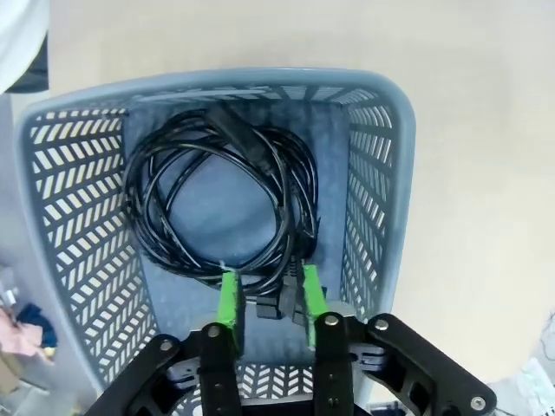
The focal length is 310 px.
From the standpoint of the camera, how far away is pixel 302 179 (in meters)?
0.25

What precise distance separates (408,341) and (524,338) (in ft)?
1.27

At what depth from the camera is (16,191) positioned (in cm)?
131.5

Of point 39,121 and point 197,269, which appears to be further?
point 197,269

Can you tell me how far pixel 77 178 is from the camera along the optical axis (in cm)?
20.2

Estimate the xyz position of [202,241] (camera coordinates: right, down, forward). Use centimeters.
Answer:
(-7.2, 2.7, 29.1)

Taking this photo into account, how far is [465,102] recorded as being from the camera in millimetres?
229

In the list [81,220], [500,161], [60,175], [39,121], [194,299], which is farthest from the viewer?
[194,299]

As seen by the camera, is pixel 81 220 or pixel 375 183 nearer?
pixel 375 183

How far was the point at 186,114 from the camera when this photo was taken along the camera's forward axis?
244 millimetres

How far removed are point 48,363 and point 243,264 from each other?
2639 millimetres

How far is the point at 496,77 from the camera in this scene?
0.22 m

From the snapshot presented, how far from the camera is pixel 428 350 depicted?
8.7cm

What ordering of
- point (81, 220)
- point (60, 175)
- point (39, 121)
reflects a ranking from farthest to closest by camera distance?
point (81, 220) → point (60, 175) → point (39, 121)

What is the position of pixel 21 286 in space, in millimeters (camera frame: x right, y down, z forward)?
(-1738, 497, 1565)

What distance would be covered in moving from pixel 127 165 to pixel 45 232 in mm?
110

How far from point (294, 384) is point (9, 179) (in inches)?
73.51

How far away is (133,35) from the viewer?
23.1 cm

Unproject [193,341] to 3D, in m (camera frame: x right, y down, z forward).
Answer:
(-0.030, 0.044, 0.100)

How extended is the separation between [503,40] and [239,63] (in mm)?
242

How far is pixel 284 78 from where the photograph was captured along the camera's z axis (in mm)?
123

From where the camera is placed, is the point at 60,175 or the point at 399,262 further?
the point at 60,175

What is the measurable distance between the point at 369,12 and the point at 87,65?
0.26m
